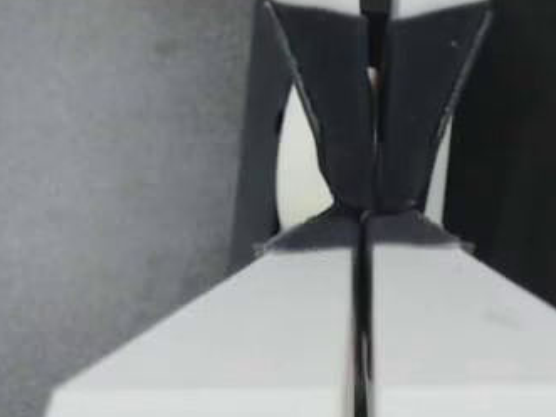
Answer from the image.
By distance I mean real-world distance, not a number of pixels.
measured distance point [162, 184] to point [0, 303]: 6.9 centimetres
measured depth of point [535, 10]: 34.7 centimetres
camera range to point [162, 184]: 36.7 centimetres
